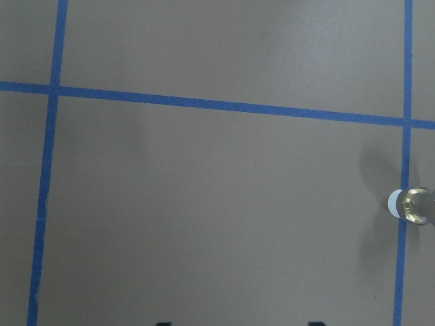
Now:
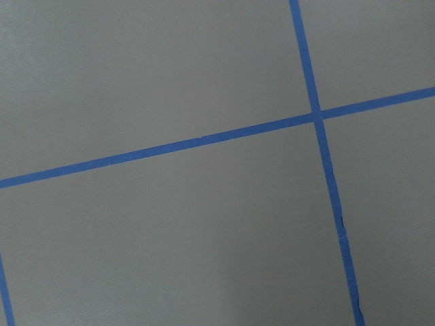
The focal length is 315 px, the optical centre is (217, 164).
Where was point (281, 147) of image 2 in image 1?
[10, 111]
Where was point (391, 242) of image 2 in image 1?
[91, 237]
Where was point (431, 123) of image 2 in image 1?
[164, 131]
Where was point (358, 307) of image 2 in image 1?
[38, 296]
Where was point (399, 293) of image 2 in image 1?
[85, 291]
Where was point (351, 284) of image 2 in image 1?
[38, 270]
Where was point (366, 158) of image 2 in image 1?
[92, 146]
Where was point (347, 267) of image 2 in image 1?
[40, 251]
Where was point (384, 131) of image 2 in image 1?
[117, 125]
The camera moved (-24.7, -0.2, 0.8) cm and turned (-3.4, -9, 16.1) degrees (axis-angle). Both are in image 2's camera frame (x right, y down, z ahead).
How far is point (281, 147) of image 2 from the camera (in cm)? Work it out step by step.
In image 1: (10, 111)
Lens distortion: small
With the camera's turn undone = (10, 111) rotated by (3.4, 9, -16.1) degrees = (65, 146)
Shift in x = 65 - 281 = -216 px
Pixels from centre = 65 - 217 = -152 px
Depth = (focal length * move right - pixels from centre * move ahead) / shift = (315 * (-24.7) - (-152) * 0.8) / (-216) = (-7780.5 - (-121.6)) / (-216) = -7658.9 / (-216) = 35.5 cm
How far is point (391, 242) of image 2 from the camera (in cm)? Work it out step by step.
In image 1: (91, 237)
Lens distortion: small
With the camera's turn undone = (91, 237) rotated by (3.4, 9, -16.1) degrees = (167, 239)
Shift in x = 167 - 391 = -224 px
Pixels from centre = 167 - 217 = -50 px
Depth = (focal length * move right - pixels from centre * move ahead) / shift = (315 * (-24.7) - (-50) * 0.8) / (-224) = (-7780.5 - (-40)) / (-224) = -7740.5 / (-224) = 34.6 cm
